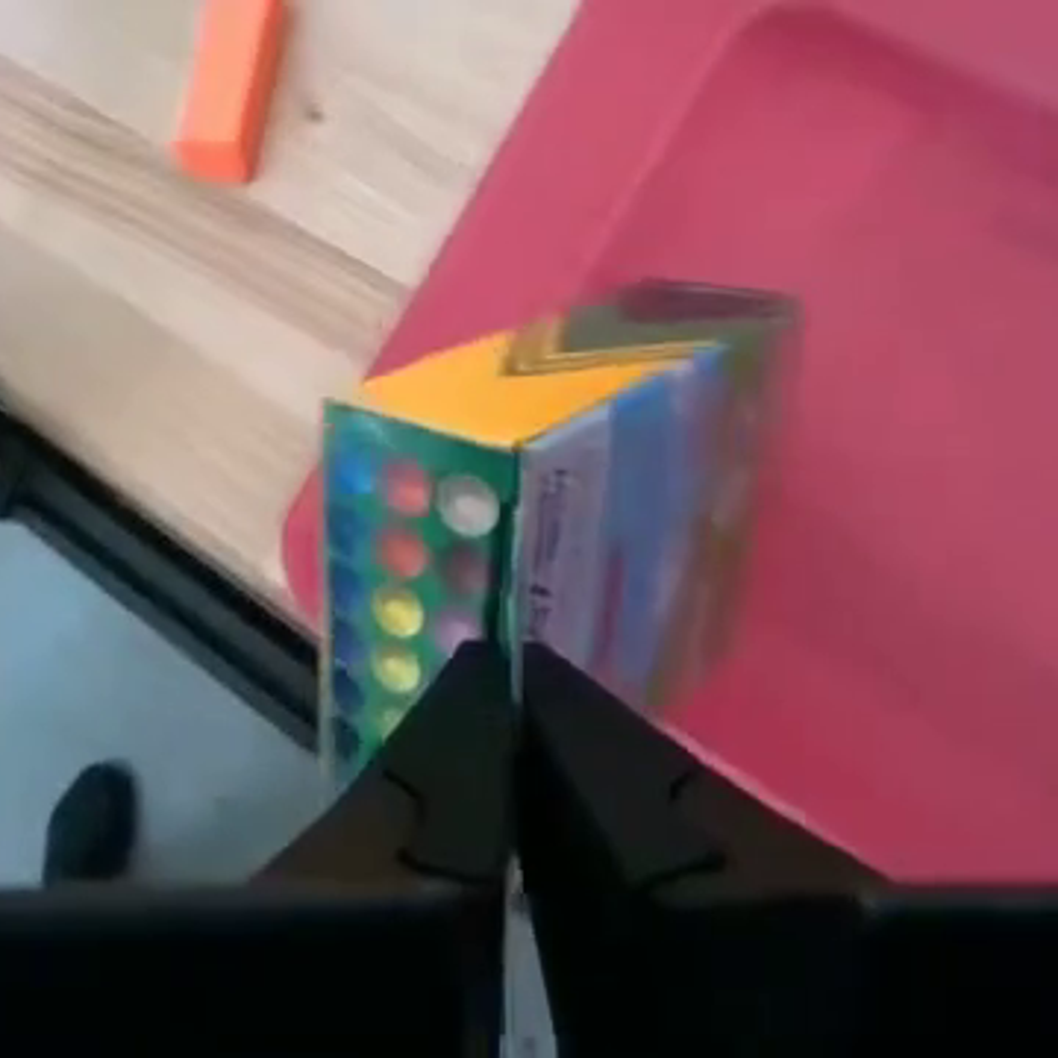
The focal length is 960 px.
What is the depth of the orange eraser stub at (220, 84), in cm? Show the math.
Real size ≈ 2.3 cm
Opposite edges: (192, 78), (269, 95)
Size in pixels = sqrt((269 - 192)^2 + (95 - 78)^2) = 79 px
Distance = focal length * real size / size in pixels = 960 * 2.3 / 79 = 27.9 cm
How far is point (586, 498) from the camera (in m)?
0.11
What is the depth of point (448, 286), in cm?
25.2
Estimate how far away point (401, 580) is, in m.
0.11
